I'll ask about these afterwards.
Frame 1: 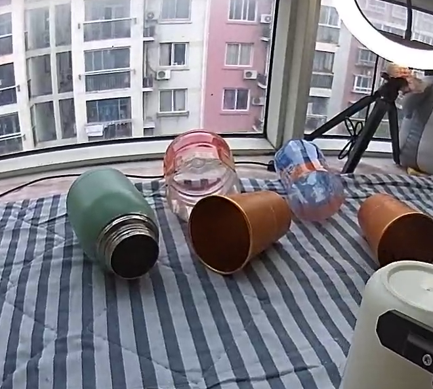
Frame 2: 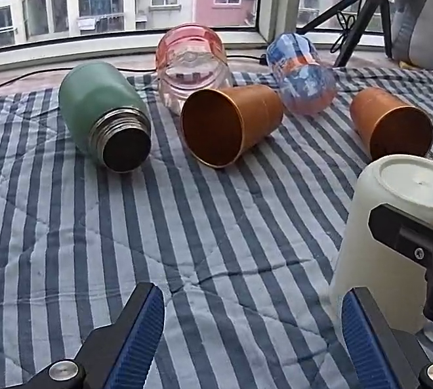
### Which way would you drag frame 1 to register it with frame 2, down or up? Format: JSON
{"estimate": "up"}

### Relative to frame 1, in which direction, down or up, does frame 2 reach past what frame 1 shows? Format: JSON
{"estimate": "down"}

